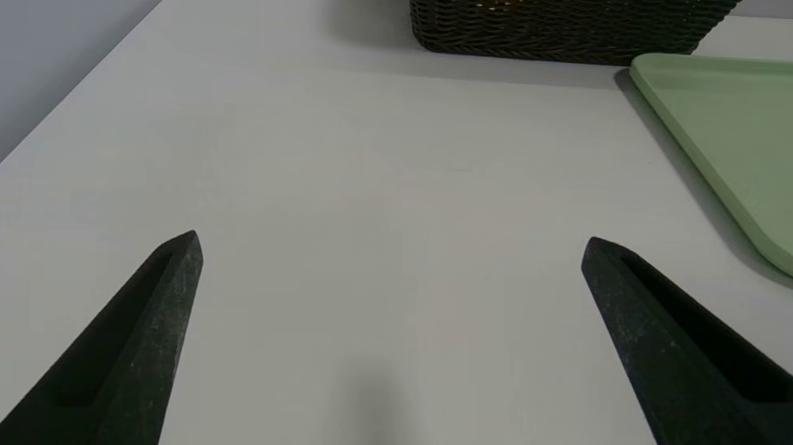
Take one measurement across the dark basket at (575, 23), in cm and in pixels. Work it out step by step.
True size ≈ 24.3 cm
Edge pixels: (410, 20), (722, 20)
Size in pixels = 722 − 410 = 312 px
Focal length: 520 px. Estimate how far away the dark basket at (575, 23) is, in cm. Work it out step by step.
Depth = focal length × true size / size in pixels = 520 × 24.3 / 312 = 40.5 cm
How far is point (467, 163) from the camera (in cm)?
32.2
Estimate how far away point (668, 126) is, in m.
0.352
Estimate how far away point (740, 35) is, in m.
0.504
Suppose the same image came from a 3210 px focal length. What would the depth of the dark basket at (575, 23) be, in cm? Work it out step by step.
Depth = focal length × true size / size in pixels = 3210 × 24.3 / 312 = 250.0 cm
